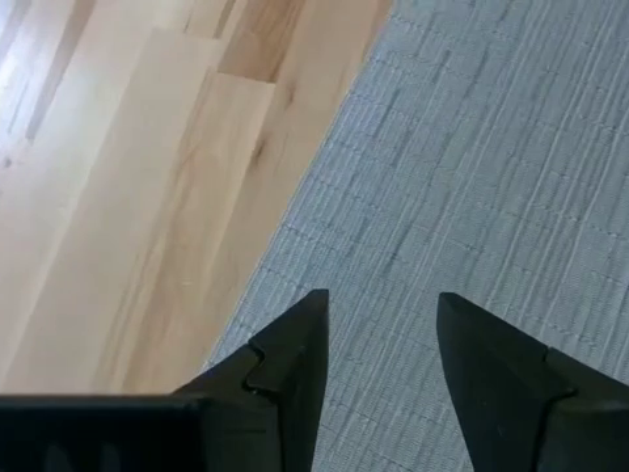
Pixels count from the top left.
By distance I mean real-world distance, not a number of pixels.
Can you measure the spot at pixel (76, 168) to the spot at pixel (214, 198)? 8.7 cm.
Can you measure the spot at pixel (625, 55) to the spot at pixel (586, 114)? 4.3 cm.
Can you measure the spot at pixel (598, 341) to the spot at pixel (270, 42)? 24.1 cm.
Between the spot at pixel (598, 341) and the spot at pixel (625, 55), which is further from where the shot was taken? The spot at pixel (625, 55).
The spot at pixel (270, 42) is less than 10 cm from camera, true? No.
distance from camera to the spot at pixel (586, 114)? 21.4 cm.
Please tell me the depth of the spot at pixel (113, 380) as seen from the camera. 22.6 cm.
